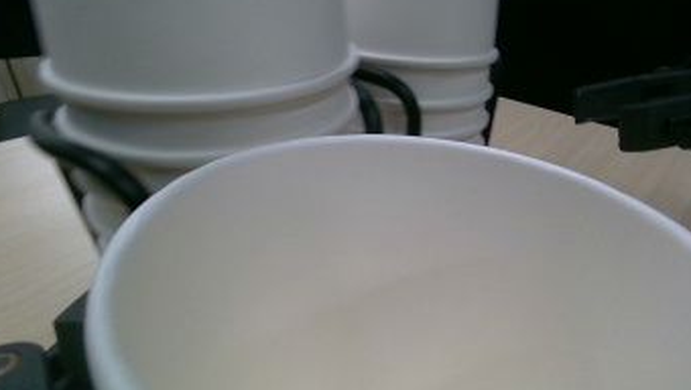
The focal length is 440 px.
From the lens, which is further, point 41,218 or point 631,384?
point 41,218

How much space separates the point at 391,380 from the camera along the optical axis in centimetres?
11.1

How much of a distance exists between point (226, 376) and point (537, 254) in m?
0.07

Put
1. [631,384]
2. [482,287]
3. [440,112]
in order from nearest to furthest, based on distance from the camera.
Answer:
1. [631,384]
2. [482,287]
3. [440,112]

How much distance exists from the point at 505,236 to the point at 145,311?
73mm

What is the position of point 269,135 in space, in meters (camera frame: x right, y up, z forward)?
(-0.019, 0.015, 0.114)

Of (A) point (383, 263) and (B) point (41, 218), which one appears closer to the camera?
(A) point (383, 263)

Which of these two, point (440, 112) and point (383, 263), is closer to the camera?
point (383, 263)

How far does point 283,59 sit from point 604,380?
0.10m

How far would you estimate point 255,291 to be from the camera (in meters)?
0.09

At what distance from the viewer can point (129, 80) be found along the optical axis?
10.4 cm

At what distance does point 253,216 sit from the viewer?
8.7 cm

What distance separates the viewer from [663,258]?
0.07 meters

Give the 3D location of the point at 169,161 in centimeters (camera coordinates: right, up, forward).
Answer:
(-4.3, 0.8, 10.9)

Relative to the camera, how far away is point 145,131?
0.354 ft

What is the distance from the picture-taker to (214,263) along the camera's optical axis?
0.08 metres

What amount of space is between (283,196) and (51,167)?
367mm

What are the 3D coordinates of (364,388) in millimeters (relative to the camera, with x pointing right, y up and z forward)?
(5, -50, 111)

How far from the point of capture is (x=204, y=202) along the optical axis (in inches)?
3.12

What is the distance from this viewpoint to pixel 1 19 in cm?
79.5

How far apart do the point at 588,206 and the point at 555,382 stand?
0.04m

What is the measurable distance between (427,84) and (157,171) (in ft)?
0.37

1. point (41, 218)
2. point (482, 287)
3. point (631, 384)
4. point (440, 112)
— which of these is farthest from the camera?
point (41, 218)
